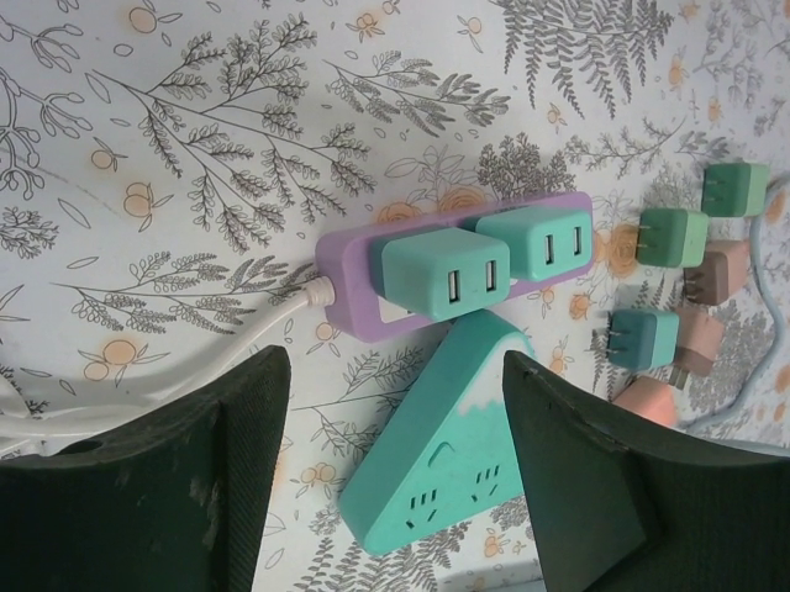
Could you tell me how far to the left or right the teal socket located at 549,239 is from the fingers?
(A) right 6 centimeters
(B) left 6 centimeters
A
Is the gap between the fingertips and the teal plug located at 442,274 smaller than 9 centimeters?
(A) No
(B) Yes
B
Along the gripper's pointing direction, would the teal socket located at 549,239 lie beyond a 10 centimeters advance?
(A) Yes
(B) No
B
